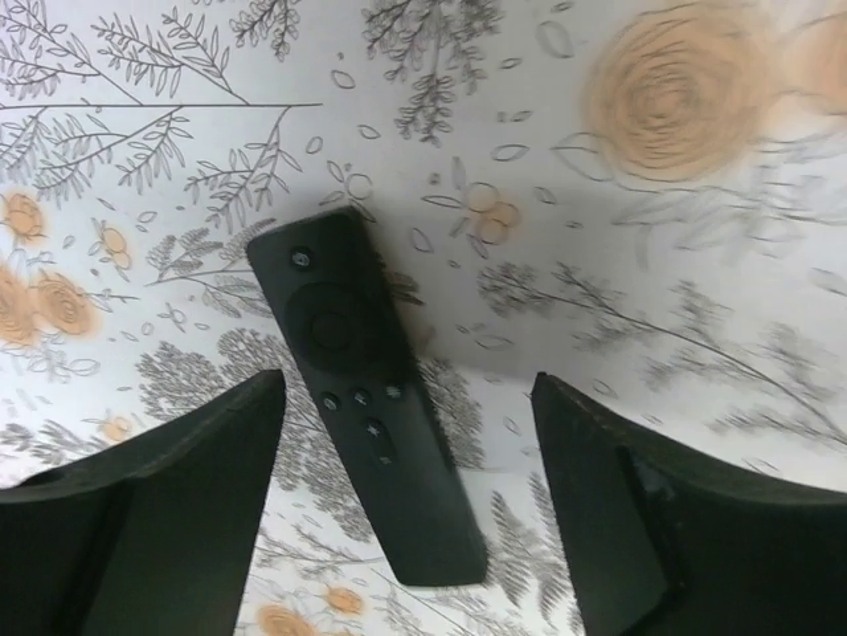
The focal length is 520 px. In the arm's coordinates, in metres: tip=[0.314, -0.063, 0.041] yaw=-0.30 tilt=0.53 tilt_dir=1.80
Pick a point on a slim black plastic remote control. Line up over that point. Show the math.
Slim black plastic remote control: at (364, 398)
Going straight down, the gripper lands at: (430, 348)
Offset right in the picture ~ -0.019 m
Offset up in the picture ~ -0.016 m
Picture right, in the arm's axes = (cos(yaw), sin(yaw)) = (cos(-0.30), sin(-0.30)) = (0.955, -0.296)
Picture up, in the arm's axes = (-sin(yaw), cos(yaw)) = (0.296, 0.955)
Move = offset right * picture right + offset up * picture up = -0.019 * (0.955, -0.296) + (-0.016) * (0.296, 0.955) = (-0.023, -0.010) m
New position = tip + move = (0.314, -0.063) + (-0.023, -0.010) = (0.291, -0.073) m
Distance to move = sqrt((-0.023)**2 + (-0.010)**2) = 0.025 m
Lined up before the move (within 0.02 m)? 0.025 >= 0.02, so no
